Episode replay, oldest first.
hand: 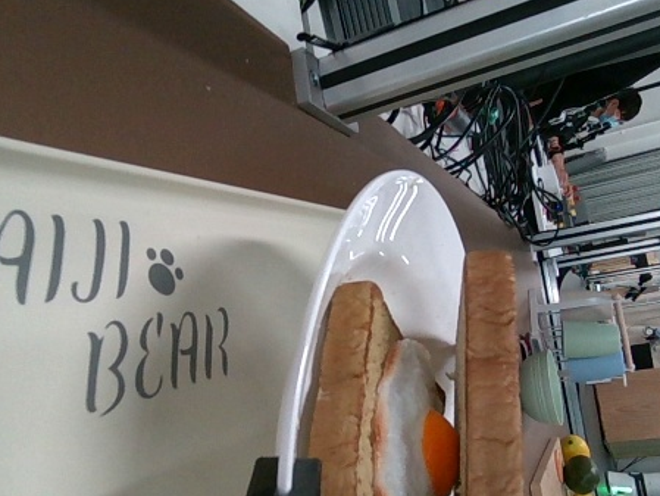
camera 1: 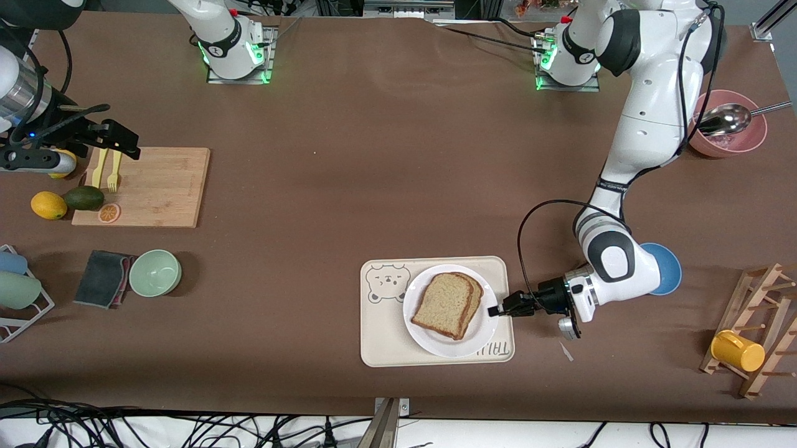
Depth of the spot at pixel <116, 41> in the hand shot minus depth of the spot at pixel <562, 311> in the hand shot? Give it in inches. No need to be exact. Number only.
-37
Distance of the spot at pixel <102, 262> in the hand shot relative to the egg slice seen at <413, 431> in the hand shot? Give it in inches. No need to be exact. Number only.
5
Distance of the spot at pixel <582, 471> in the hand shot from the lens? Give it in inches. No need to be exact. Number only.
41
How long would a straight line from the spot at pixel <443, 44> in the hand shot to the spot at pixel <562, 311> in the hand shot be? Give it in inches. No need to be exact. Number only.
37
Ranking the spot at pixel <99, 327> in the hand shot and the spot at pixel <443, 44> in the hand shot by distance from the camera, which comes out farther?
spot at pixel <443, 44> in the hand shot
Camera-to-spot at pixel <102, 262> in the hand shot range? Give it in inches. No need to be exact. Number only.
8
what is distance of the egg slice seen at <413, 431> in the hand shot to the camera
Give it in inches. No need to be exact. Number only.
8
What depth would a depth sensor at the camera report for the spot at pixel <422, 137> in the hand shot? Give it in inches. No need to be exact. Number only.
26
